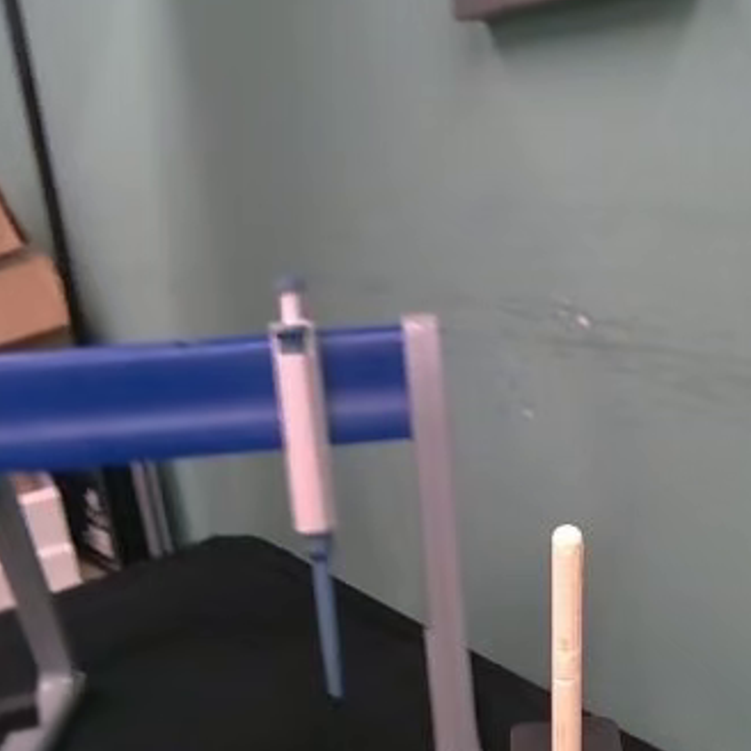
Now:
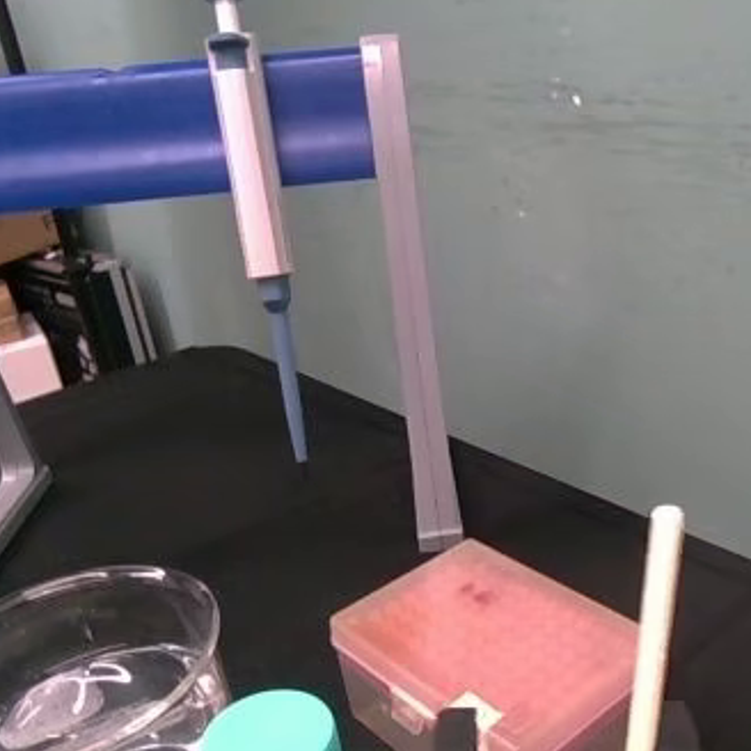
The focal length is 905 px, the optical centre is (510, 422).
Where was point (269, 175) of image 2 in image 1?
[320, 442]
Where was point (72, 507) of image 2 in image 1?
[106, 715]
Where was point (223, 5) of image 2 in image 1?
[287, 298]
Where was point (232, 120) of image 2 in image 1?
[291, 398]
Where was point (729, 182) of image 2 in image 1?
[722, 405]
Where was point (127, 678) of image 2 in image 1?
out of view
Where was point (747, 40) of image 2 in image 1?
[737, 286]
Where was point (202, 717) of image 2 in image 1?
out of view
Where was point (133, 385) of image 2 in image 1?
[160, 578]
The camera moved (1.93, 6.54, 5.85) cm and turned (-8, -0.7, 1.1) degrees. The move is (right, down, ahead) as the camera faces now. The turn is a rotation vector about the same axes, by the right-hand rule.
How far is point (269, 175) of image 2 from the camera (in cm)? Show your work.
Same point in image 1: (320, 442)
Lens distortion: small
Corrected for the turn = (320, 442) rotated by (8, 0.7, -1.1) degrees = (330, 319)
Parallax in y = 319 - 175 = 144 px
Pixels from centre = 319 - 422 = -103 px
Depth = (focal length * move down - pixels from centre * move ahead) / parallax = (905 * 6.54 - (-103) * 5.85) / 144 = (5918.7 - (-602.55)) / 144 = 6521.25 / 144 = 45.3 cm
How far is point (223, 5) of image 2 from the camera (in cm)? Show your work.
Same point in image 1: (287, 298)
Lens distortion: small
Corrected for the turn = (287, 298) rotated by (8, 0.7, -1.1) degrees = (289, 171)
Parallax in y = 171 - 5 = 166 px
Pixels from centre = 171 - 422 = -251 px
Depth = (focal length * move down - pixels from centre * move ahead) / parallax = (905 * 6.54 - (-251) * 5.85) / 166 = (5918.7 - (-1468.35)) / 166 = 7387.05 / 166 = 44.5 cm
